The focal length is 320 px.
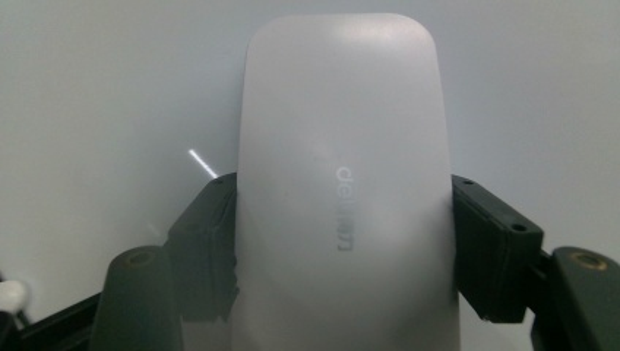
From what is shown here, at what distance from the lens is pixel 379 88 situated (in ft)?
0.306

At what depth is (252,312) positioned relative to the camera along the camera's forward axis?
3.31 inches

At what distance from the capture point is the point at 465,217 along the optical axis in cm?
8.2

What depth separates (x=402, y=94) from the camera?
93 millimetres

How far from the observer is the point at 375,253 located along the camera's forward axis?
84mm

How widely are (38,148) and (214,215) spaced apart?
0.313 ft

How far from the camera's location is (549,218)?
149mm

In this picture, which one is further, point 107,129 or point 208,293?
point 107,129

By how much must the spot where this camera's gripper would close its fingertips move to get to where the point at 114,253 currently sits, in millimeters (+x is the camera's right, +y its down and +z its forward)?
(-79, 22, 1)

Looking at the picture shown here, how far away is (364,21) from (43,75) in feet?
0.427

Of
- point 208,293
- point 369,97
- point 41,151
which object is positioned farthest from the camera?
point 41,151

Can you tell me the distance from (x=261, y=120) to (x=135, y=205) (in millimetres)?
64

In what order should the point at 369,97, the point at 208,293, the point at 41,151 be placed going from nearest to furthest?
the point at 208,293 < the point at 369,97 < the point at 41,151

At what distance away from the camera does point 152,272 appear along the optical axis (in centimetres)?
6.0

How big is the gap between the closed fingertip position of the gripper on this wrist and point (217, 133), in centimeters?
5.6

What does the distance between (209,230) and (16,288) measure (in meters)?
0.092

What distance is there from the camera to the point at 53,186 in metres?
0.118

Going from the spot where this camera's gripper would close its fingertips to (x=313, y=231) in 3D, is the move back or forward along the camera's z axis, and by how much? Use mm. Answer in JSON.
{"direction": "back", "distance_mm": 28}

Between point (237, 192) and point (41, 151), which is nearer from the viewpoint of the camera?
point (237, 192)

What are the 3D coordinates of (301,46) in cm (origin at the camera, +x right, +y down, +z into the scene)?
(-0.2, -3.9, 9.7)

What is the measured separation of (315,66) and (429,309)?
75 millimetres

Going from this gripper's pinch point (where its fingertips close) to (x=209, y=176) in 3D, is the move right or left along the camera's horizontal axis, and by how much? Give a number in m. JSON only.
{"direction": "left", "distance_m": 0.048}

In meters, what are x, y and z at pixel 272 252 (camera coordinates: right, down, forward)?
(-0.010, 0.021, 0.085)

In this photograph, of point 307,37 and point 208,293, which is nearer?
point 208,293

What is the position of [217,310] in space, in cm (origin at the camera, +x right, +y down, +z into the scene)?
(-2.1, 3.1, 7.3)

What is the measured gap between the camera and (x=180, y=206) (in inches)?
4.70

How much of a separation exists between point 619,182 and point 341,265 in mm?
159
